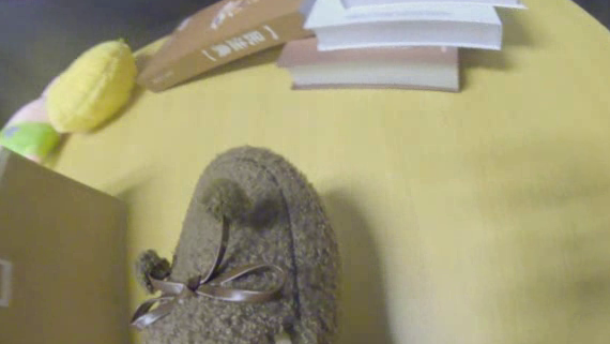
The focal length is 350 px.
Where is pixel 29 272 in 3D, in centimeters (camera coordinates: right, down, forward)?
(-23.3, 7.2, 21.7)

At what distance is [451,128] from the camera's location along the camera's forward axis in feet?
0.910

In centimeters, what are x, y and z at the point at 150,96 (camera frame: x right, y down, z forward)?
(-23.3, -14.7, 49.9)

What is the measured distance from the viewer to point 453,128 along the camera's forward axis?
0.277 m

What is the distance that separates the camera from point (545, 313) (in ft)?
0.558

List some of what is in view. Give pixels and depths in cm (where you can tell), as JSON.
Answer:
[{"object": "cardboard storage box", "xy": [44, 299], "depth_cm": 21.8}, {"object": "table", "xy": [542, 224], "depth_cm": 20.5}, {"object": "fuzzy brown slipper", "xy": [242, 267]}]

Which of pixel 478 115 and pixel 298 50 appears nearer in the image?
pixel 478 115

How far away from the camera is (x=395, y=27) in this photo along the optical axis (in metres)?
0.283

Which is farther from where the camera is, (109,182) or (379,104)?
(109,182)

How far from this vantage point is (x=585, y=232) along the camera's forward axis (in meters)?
0.189

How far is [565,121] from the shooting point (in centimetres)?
24.4

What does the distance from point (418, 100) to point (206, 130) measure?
9.00 inches

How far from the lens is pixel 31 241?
234mm

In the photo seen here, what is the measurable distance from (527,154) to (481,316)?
0.488 feet

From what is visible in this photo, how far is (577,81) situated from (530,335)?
0.281 metres

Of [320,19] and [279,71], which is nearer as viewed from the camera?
[320,19]

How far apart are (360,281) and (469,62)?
267 millimetres

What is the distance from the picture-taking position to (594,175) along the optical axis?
209mm
